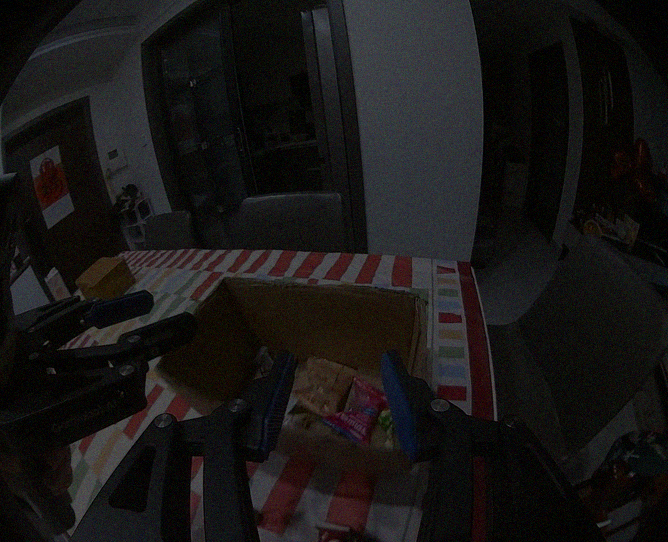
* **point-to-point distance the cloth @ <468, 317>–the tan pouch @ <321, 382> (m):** 0.269
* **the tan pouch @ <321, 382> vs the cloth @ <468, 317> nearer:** tan pouch
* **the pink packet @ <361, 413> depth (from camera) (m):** 0.261
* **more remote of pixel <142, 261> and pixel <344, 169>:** pixel <344, 169>
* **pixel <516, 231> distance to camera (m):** 2.139
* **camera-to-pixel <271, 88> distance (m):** 2.652
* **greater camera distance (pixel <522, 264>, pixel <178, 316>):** pixel <522, 264>
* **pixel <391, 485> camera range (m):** 0.213
